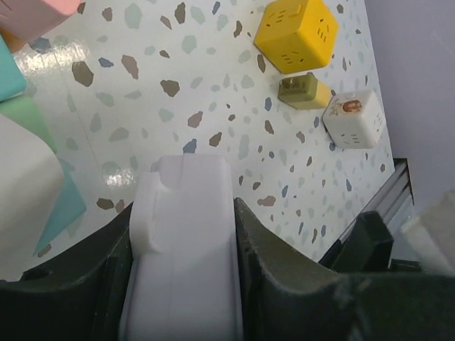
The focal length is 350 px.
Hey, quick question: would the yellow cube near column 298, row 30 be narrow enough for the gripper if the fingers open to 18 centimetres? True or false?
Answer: True.
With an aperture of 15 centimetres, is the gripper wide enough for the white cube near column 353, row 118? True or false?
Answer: True.
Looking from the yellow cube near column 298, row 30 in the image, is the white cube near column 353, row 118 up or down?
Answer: Down.
